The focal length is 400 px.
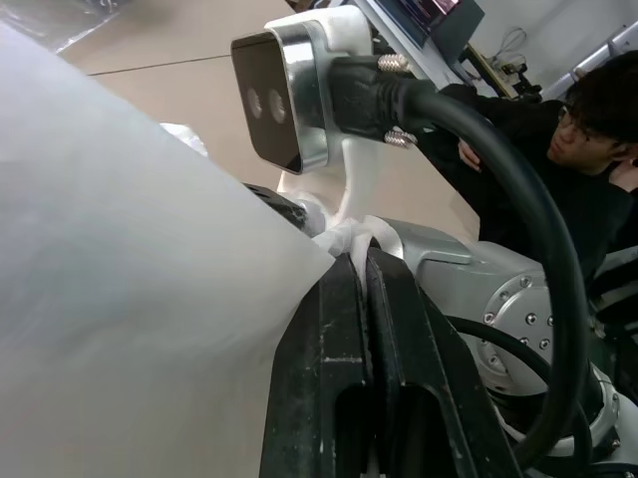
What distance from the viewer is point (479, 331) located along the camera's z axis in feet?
0.492

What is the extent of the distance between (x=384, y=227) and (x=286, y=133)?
1.70 inches

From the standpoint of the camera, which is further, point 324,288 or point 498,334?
point 498,334

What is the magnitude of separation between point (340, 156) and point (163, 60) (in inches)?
10.47

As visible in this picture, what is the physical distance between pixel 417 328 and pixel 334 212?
7.7 centimetres

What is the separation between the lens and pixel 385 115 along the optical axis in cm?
8.9

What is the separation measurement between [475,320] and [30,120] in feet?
0.529

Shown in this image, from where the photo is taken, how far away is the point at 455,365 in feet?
0.206

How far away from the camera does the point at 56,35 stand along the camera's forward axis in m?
0.261

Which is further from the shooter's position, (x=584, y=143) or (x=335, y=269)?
(x=584, y=143)

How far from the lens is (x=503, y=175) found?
0.241 feet

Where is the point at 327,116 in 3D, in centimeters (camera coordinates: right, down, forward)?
(0.2, -3.4, 10.7)

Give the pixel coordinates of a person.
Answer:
[569,159]

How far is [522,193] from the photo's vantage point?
0.071 metres

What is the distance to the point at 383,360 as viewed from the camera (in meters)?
0.061

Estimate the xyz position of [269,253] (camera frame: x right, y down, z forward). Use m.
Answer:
(-0.010, 0.002, 0.076)

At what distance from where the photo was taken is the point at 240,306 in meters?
0.072

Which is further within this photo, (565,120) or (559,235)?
(565,120)
